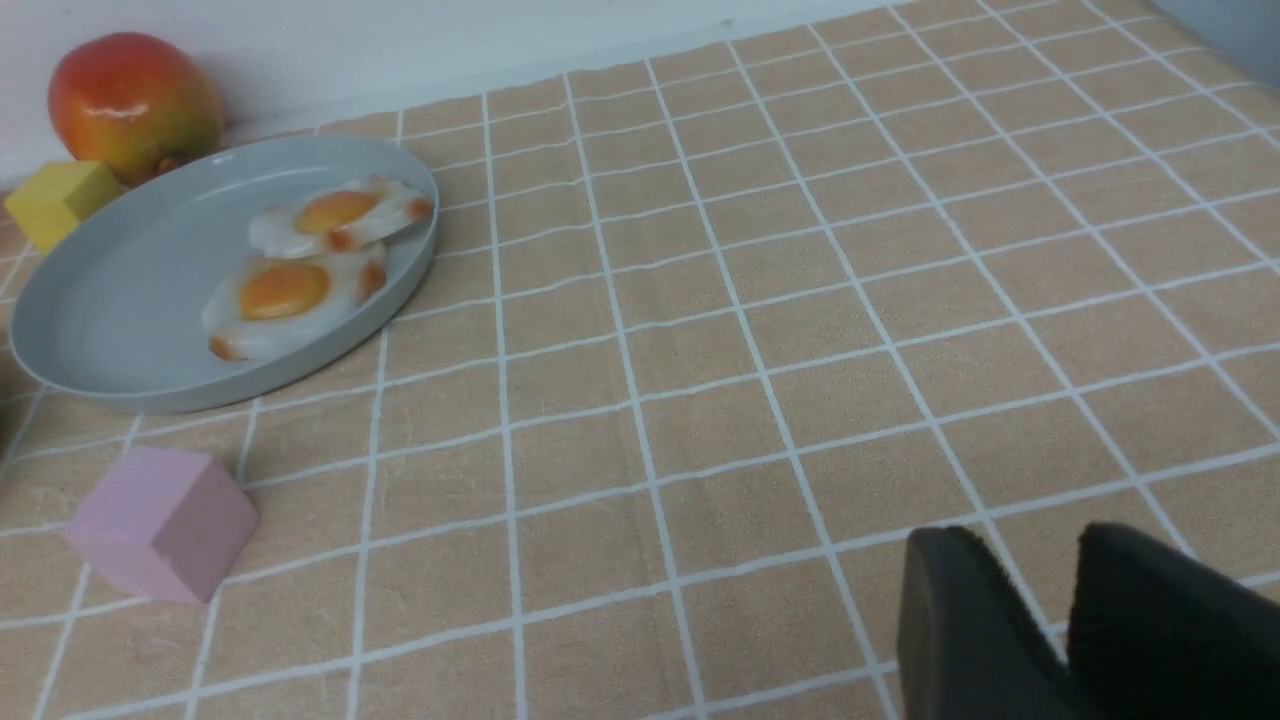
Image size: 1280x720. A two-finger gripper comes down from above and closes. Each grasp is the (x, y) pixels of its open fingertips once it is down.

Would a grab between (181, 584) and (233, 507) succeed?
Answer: No

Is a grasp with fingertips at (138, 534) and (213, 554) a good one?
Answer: No

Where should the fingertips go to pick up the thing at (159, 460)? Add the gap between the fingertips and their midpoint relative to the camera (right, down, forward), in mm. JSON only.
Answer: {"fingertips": [[103, 640], [263, 461]], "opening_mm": 73, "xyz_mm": [-153, 55, 297]}

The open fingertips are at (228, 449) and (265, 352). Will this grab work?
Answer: Yes

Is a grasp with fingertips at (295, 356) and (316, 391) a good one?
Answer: Yes

